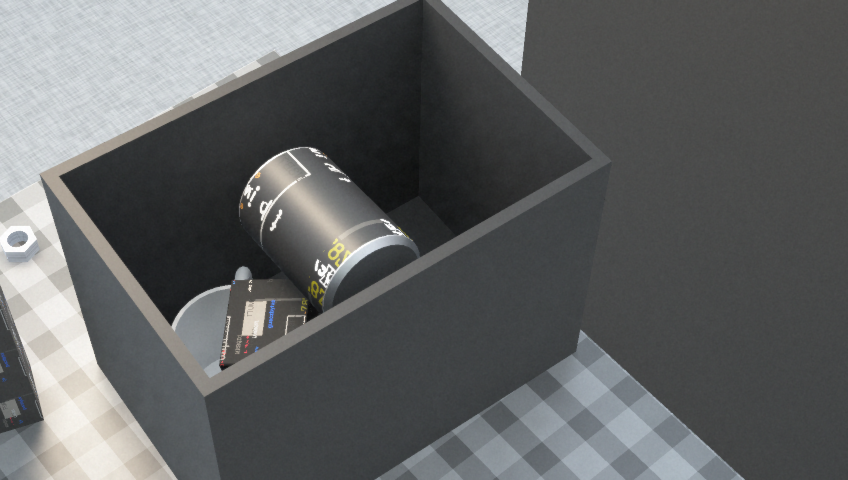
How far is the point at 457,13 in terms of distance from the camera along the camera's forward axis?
89.08 inches

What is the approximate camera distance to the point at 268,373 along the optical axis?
809 mm

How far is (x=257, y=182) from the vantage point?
91.2 centimetres

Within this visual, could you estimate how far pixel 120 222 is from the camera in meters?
0.946

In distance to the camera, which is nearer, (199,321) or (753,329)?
(199,321)

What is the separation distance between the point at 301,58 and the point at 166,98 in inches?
48.50

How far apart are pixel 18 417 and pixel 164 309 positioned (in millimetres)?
129

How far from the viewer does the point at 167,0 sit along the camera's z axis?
2269 mm

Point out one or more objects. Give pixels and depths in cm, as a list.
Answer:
- can (321, 227): 87.5 cm

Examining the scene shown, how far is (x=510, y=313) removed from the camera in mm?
954

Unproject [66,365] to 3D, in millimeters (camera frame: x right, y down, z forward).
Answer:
(-268, 94, 1053)

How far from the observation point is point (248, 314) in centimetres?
92.7

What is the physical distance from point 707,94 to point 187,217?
59.2 centimetres

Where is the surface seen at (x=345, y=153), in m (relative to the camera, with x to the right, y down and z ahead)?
(-0.059, -0.065, 1.053)

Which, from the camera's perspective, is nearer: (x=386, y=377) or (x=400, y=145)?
(x=386, y=377)

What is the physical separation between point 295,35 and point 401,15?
1267 mm

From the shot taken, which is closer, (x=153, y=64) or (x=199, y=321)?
(x=199, y=321)

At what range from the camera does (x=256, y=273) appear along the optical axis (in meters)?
1.087
